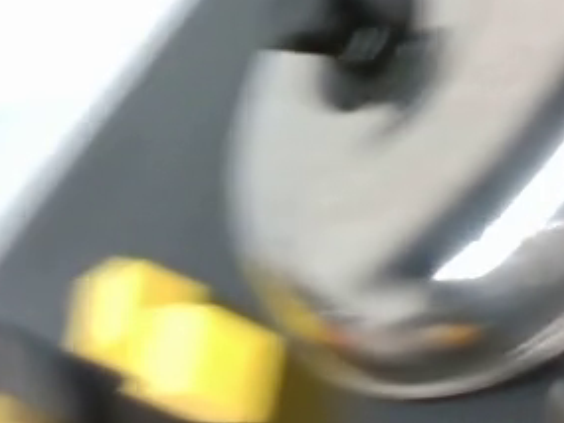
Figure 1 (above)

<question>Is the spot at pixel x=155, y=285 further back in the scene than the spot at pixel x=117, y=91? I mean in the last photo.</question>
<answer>no</answer>
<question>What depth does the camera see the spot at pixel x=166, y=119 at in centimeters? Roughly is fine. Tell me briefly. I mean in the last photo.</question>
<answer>I'd say 64 cm.</answer>
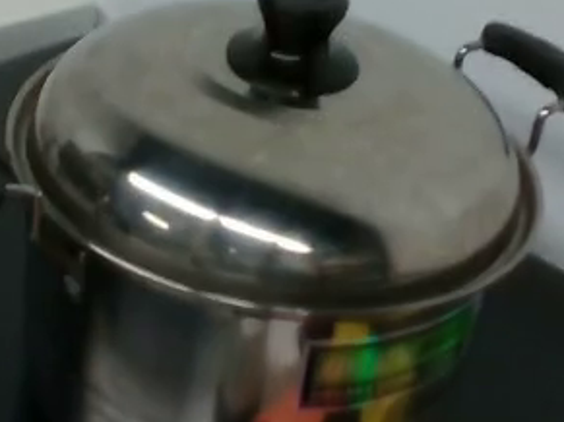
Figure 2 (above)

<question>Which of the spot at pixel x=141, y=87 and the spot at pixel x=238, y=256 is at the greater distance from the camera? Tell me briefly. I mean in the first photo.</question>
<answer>The spot at pixel x=141, y=87.</answer>
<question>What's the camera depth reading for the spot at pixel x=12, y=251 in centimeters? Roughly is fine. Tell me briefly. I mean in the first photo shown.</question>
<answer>Maybe 72 cm.</answer>
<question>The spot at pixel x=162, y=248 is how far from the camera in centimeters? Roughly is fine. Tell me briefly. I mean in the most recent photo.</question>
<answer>About 42 cm from the camera.</answer>
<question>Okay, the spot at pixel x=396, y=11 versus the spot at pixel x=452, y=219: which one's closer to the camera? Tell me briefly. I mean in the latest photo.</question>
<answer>It's the spot at pixel x=452, y=219.</answer>
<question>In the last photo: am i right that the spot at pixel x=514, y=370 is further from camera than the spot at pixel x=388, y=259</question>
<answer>yes</answer>
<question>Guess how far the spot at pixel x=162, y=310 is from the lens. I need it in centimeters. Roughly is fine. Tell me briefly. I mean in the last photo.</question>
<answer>Around 42 cm.</answer>
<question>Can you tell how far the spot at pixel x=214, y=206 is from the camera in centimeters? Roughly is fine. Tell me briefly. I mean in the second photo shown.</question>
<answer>It's roughly 42 cm from the lens.</answer>
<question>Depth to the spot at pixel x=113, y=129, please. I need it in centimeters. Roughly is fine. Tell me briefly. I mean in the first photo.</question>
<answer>Depth: 68 cm.</answer>
